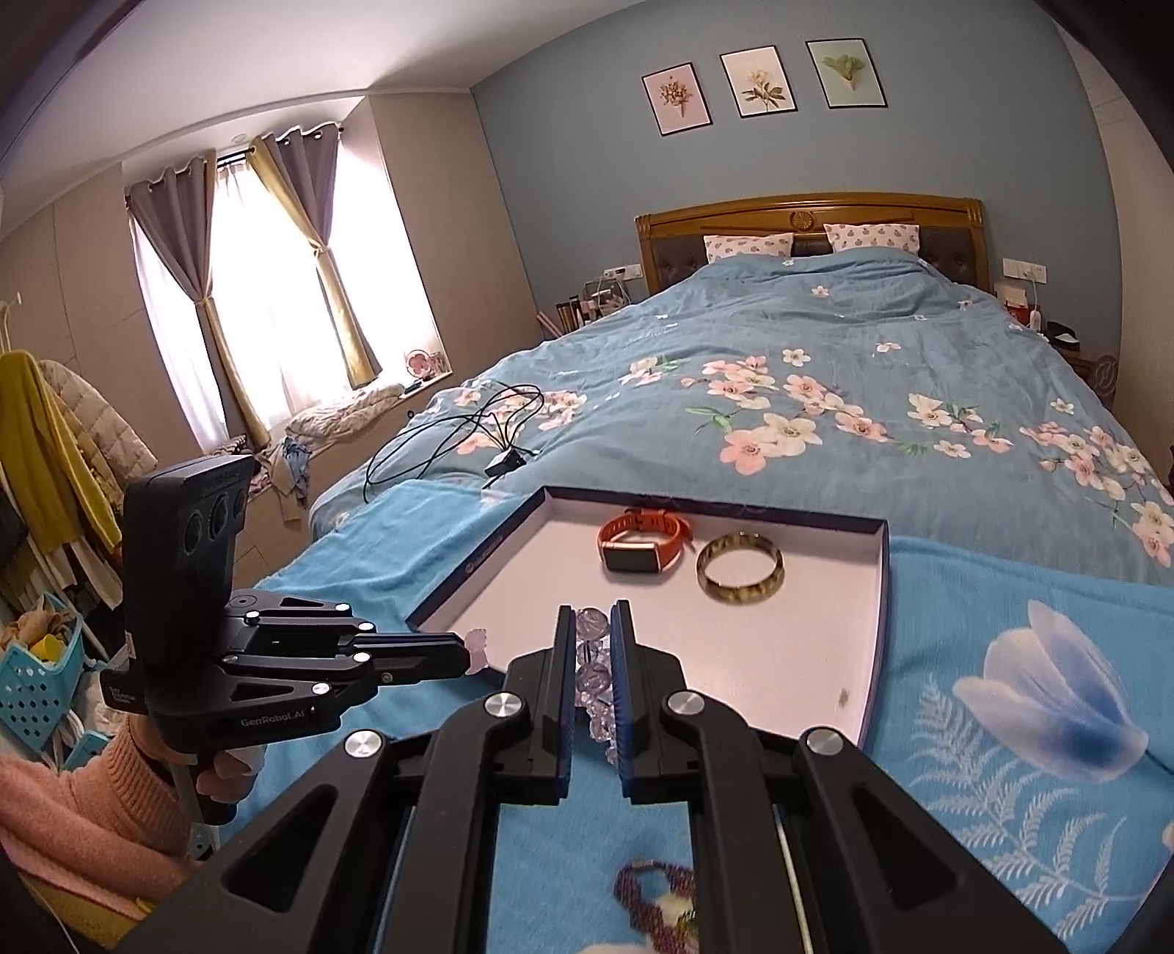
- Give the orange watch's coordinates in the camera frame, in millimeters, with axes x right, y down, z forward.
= (23, 34, 326)
